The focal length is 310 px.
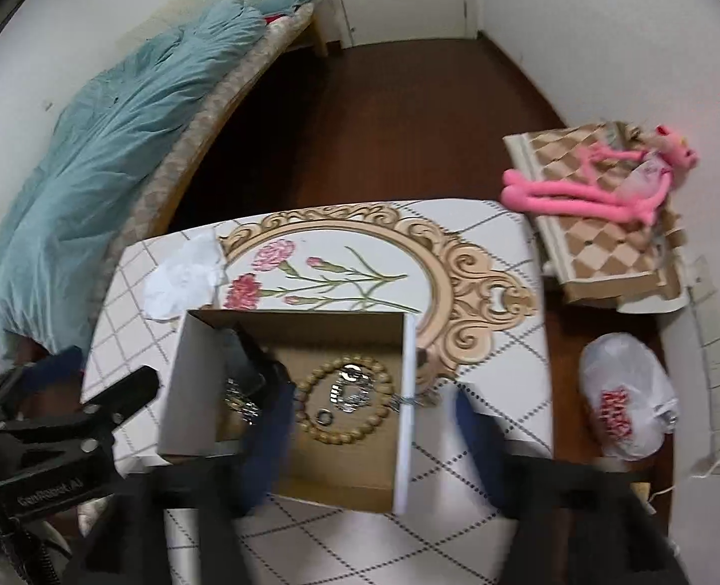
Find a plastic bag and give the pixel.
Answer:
(626, 394)

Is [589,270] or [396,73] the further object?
[396,73]

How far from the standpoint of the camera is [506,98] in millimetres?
1081

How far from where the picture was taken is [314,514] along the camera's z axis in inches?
7.67

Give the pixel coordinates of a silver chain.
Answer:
[240, 404]

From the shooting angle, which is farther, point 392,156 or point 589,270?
point 392,156

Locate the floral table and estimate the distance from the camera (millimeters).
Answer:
(481, 279), 255 millimeters

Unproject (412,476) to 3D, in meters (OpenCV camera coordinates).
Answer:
(0.038, 0.135, 0.196)

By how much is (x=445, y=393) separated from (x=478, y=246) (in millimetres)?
137

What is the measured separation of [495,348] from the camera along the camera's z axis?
0.23 m

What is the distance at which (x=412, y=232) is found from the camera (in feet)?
0.95

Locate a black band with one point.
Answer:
(260, 364)

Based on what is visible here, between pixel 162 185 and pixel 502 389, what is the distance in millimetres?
650

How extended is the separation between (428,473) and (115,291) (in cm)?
47.3

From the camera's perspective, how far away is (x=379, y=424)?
0.22m

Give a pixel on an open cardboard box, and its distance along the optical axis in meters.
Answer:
(406,419), 0.152 meters

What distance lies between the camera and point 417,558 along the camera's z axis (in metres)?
0.16

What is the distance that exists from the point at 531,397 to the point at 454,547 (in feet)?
0.43

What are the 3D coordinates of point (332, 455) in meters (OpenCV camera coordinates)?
(-0.022, 0.124, 0.213)

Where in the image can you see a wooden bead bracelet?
(348, 402)

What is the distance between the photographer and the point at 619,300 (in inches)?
16.91

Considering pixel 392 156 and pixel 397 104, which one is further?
pixel 397 104

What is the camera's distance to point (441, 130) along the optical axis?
1.02 m
